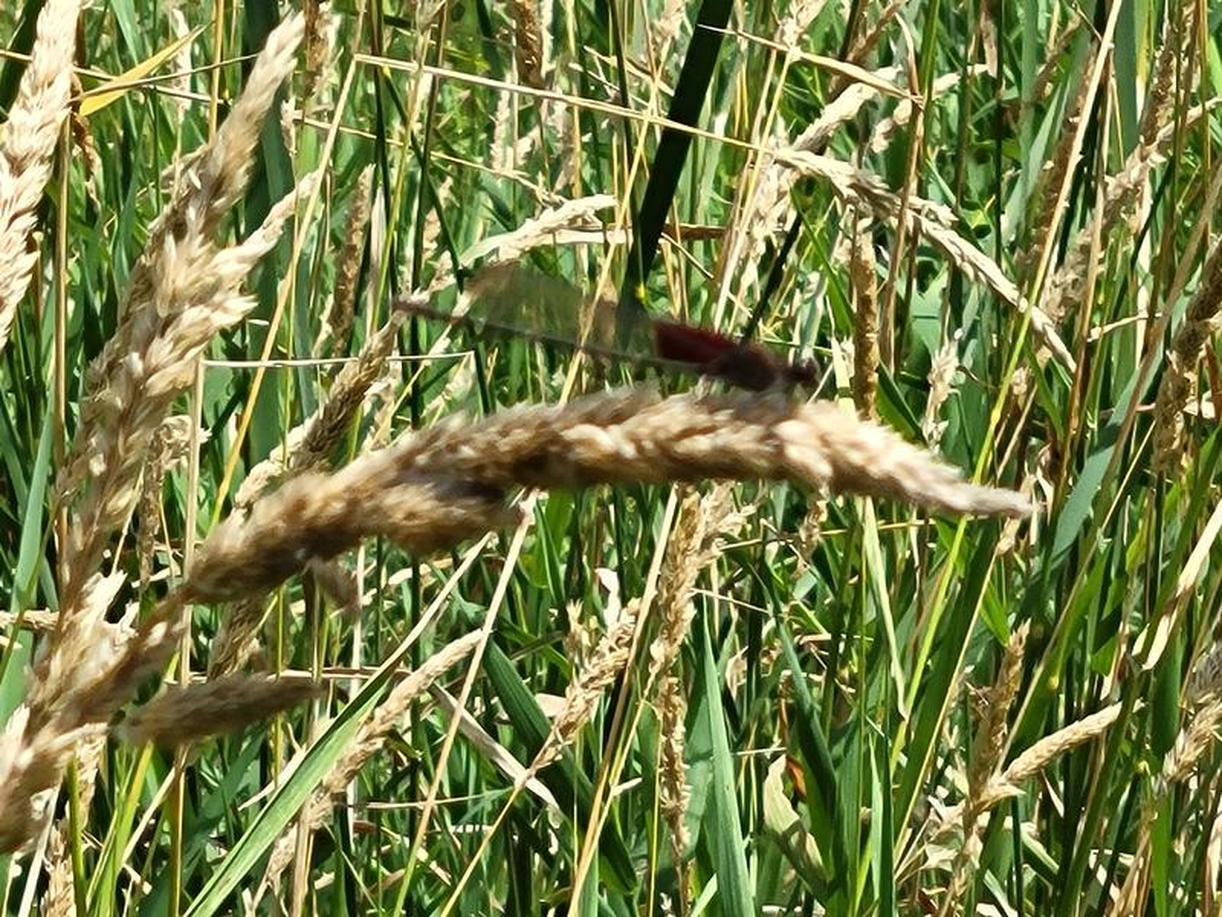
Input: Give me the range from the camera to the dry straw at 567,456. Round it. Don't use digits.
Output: eleven inches
